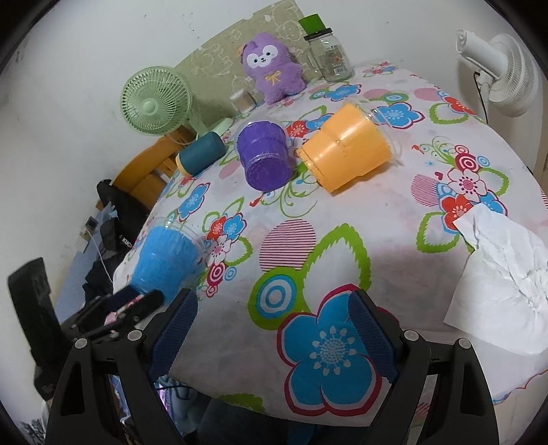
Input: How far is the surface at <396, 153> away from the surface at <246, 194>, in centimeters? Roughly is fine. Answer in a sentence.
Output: The 3D distance between the surface at <396, 153> and the surface at <246, 194> comes to 20 centimeters.
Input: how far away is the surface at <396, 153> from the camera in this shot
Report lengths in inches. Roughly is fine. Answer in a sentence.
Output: Along the camera's viewing axis, the surface at <396, 153> is 7 inches out.
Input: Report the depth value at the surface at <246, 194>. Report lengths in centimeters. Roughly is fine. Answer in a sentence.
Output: The depth of the surface at <246, 194> is 28 centimeters.
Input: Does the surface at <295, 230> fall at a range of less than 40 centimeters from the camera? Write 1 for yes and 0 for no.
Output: 1
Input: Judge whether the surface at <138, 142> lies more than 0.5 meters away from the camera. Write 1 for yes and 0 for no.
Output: 1
